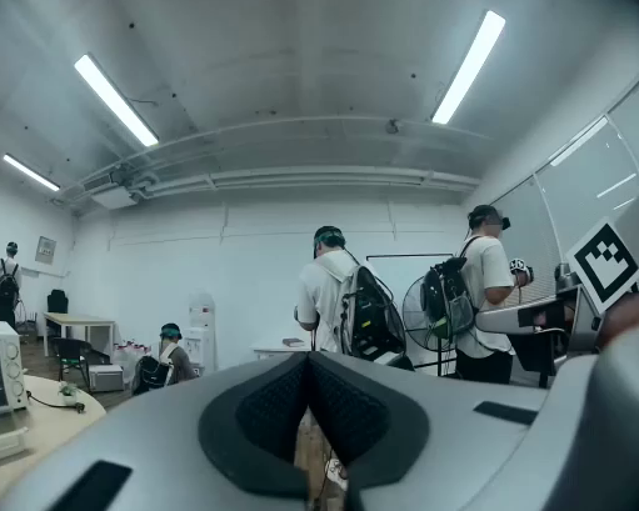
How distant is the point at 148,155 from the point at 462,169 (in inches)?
206.95

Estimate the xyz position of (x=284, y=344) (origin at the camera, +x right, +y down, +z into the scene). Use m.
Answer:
(-0.355, 0.930, 1.830)

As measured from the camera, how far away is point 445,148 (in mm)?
2555

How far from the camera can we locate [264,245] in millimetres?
2497

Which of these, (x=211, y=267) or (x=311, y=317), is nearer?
(x=311, y=317)

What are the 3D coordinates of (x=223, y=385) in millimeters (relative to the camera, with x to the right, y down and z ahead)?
(-38, 54, 62)

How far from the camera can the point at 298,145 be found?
8.417 feet

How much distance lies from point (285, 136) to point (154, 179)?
2.091 meters

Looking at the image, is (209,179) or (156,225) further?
(156,225)

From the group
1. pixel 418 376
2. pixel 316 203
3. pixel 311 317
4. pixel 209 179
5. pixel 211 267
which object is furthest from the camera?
pixel 316 203

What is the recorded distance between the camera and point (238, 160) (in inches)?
104.81

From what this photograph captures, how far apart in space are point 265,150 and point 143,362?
296.6 centimetres

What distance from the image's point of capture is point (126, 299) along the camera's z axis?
2110 millimetres

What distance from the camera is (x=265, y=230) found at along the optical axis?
2.559 metres

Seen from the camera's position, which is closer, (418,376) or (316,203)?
(418,376)

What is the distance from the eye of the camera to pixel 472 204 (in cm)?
269.0

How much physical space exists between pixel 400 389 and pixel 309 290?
35.61 inches

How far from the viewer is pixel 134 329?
78.38 inches

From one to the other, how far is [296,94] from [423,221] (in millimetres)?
2511

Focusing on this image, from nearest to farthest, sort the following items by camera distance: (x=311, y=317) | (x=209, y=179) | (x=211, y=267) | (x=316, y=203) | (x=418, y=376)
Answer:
(x=418, y=376) → (x=311, y=317) → (x=209, y=179) → (x=211, y=267) → (x=316, y=203)

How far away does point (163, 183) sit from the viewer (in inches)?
85.82

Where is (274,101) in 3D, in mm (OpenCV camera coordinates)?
(-550, -2042, 2060)

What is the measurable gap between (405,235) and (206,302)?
286.7cm
